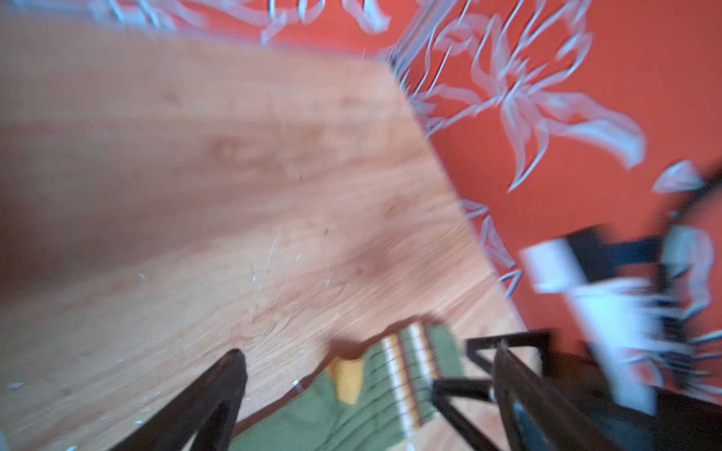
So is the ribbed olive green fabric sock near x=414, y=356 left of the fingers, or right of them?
To reach the ribbed olive green fabric sock near x=414, y=356, the hand has to go right.

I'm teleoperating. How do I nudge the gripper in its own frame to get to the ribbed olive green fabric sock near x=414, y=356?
The hand-frame displacement from the fingertips to the ribbed olive green fabric sock near x=414, y=356 is 64mm to the right, 202mm down and 151mm forward.

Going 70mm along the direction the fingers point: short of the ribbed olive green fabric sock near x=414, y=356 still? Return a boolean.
True

